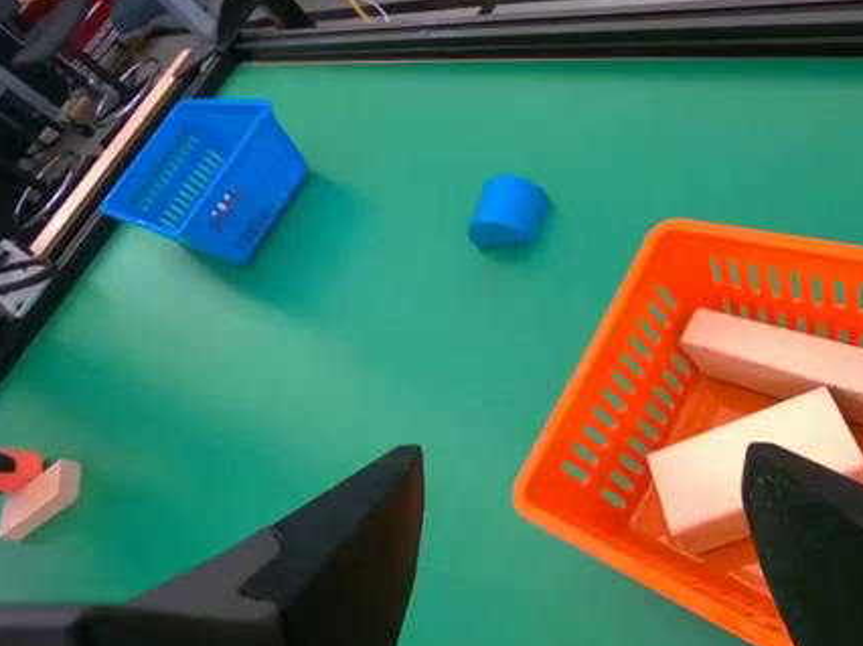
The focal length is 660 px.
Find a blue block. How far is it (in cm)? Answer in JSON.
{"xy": [507, 219], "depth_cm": 32.6}
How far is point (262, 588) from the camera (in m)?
0.06
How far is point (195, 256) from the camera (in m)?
0.51
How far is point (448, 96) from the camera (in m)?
0.44
